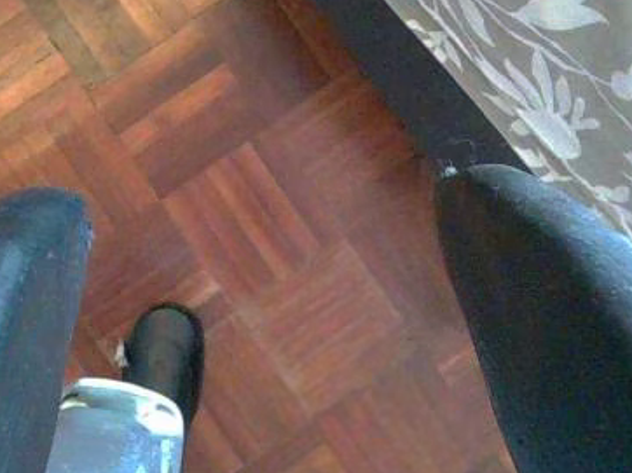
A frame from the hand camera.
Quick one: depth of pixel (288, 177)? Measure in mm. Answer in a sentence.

The camera sees pixel (288, 177) at a depth of 679 mm.

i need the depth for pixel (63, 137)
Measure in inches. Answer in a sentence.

Pixel (63, 137) lies at roughly 25.9 in from the camera.

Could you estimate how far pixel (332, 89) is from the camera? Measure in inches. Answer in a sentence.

The distance from the camera to pixel (332, 89) is 26.6 in.

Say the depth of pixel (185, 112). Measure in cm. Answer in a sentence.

The camera sees pixel (185, 112) at a depth of 66.7 cm.

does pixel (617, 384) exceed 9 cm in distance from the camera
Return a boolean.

false

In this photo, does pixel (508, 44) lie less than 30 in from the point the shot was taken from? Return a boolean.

true

